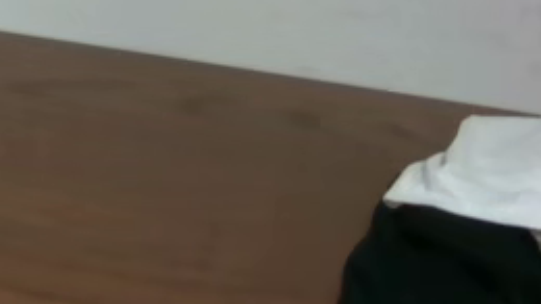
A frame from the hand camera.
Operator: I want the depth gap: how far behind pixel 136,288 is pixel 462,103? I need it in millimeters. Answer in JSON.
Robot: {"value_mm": 311}
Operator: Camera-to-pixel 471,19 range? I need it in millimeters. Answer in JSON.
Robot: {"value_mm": 629}
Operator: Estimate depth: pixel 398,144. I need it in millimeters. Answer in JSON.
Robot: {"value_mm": 568}
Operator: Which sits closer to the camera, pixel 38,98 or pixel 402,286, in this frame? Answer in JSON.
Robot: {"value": "pixel 402,286"}
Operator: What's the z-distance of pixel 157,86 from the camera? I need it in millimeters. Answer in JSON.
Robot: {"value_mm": 566}
